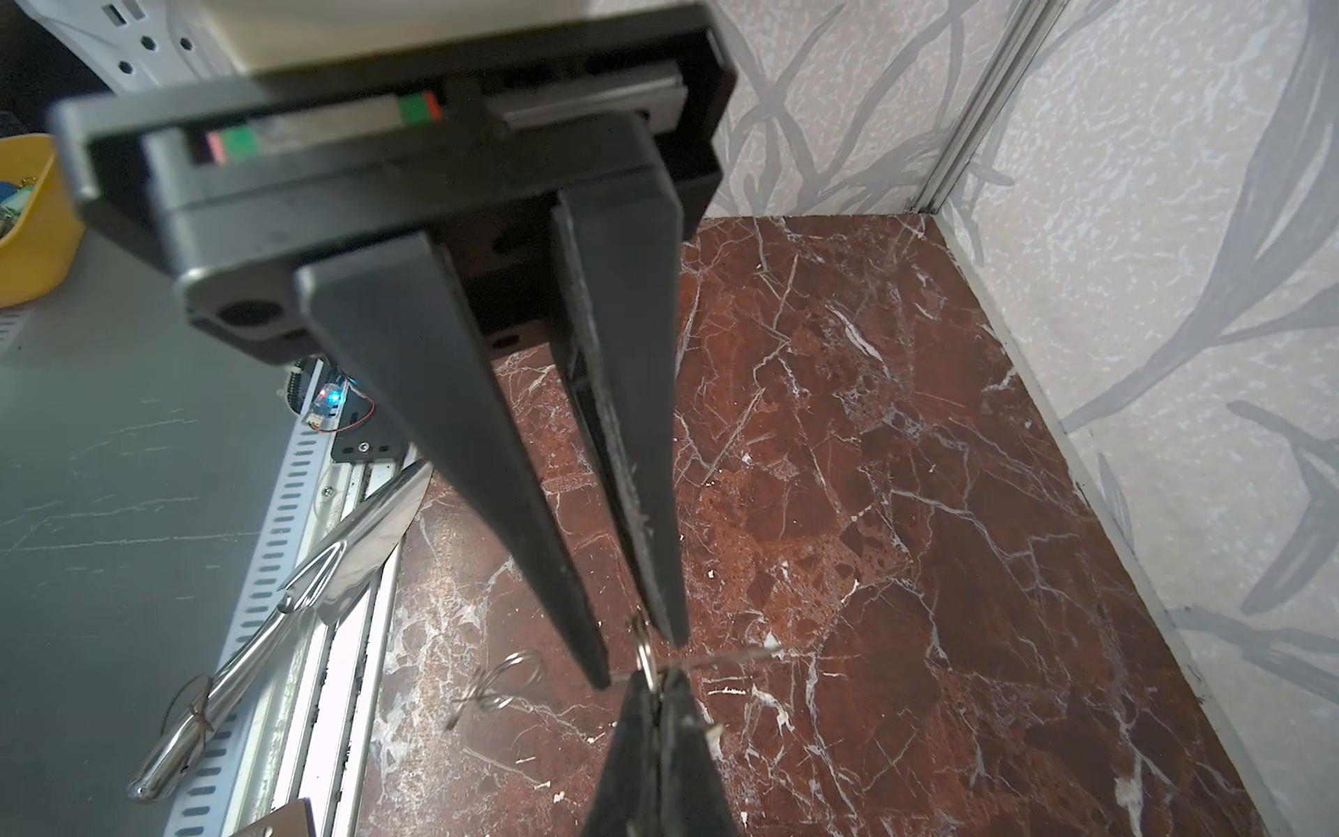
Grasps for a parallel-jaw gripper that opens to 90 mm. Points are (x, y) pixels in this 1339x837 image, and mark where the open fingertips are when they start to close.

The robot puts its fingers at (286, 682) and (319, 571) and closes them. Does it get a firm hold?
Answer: No

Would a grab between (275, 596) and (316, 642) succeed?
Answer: Yes

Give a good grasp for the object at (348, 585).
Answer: [[258, 614], [319, 652]]

